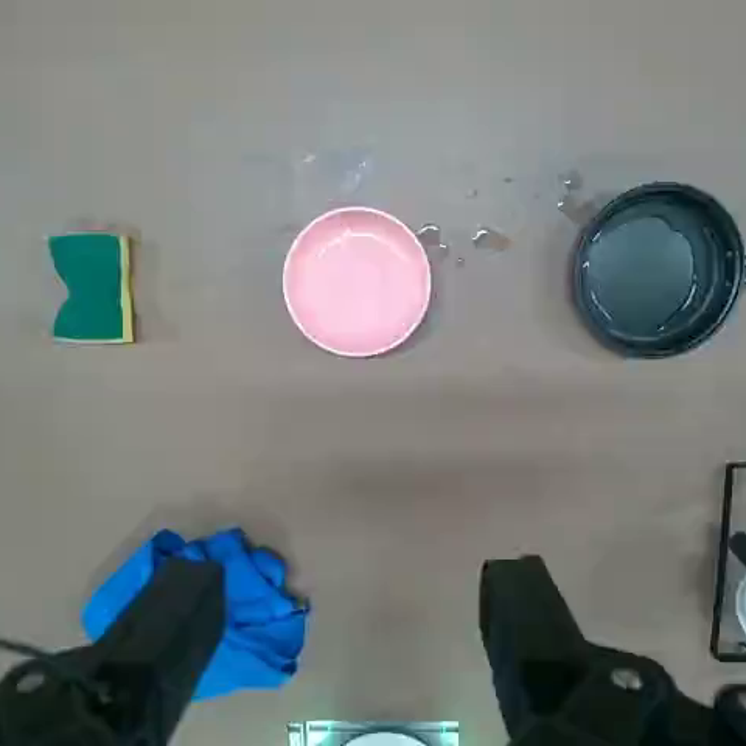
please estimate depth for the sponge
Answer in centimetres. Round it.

59 cm.

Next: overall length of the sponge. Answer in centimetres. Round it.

11 cm.

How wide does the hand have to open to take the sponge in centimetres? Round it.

6 cm.

